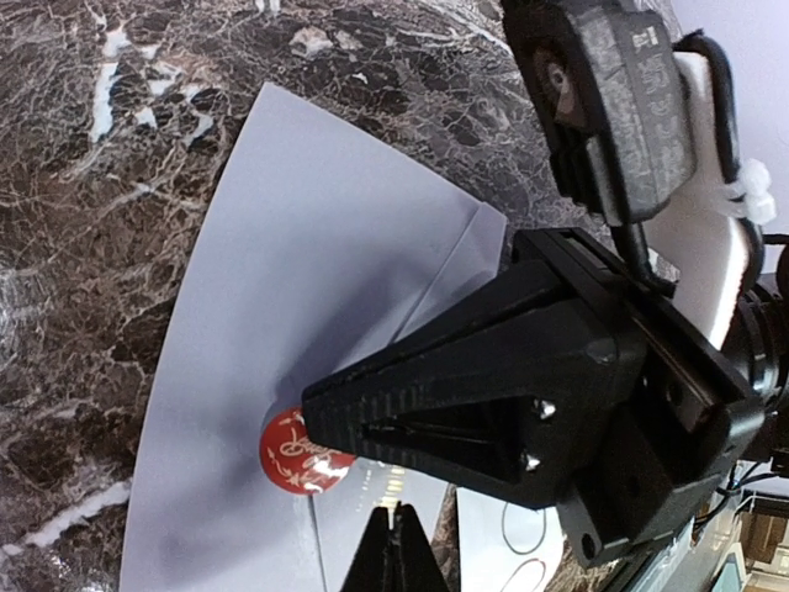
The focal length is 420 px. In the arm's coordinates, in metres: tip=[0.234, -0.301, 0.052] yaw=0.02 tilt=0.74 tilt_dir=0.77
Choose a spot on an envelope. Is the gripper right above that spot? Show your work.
Envelope: pixel (335, 246)
Going straight down, the gripper lands at: (335, 482)
Error right in the picture ≈ 0.004 m
Error up in the picture ≈ 0.073 m
Picture right, in the arm's axes = (cos(yaw), sin(yaw)) = (cos(0.02), sin(0.02)) = (1.000, 0.020)
Picture up, in the arm's axes = (-sin(yaw), cos(yaw)) = (-0.020, 1.000)
Move = error right × picture right + error up × picture up = 0.004 × (1.000, 0.020) + 0.073 × (-0.020, 1.000) = (0.003, 0.073) m
Goal = tip + move = (0.234, -0.301) + (0.003, 0.073) = (0.237, -0.228) m
Distance to move = √(0.003² + 0.073²) = 0.073 m
Lined up (within 0.02 m)? 0.073 ≥ 0.02, so no
